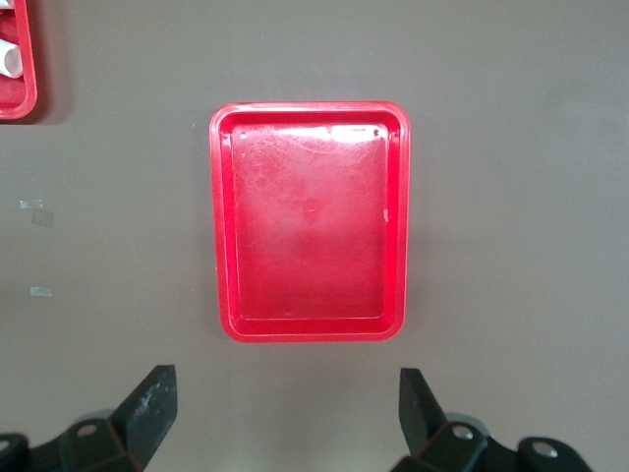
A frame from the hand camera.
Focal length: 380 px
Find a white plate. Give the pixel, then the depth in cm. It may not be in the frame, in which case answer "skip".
skip
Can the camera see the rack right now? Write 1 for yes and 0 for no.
0
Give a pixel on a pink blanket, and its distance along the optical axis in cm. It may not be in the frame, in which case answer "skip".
skip
